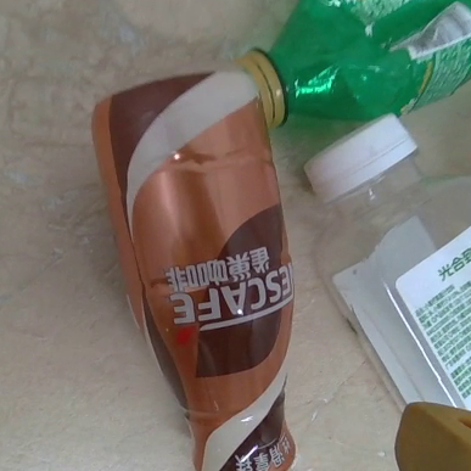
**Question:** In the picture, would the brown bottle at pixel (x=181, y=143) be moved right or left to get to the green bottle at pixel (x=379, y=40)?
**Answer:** right

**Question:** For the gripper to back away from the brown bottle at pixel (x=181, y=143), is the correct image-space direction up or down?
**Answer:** down

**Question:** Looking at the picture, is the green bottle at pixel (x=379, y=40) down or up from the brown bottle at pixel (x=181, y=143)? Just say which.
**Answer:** up

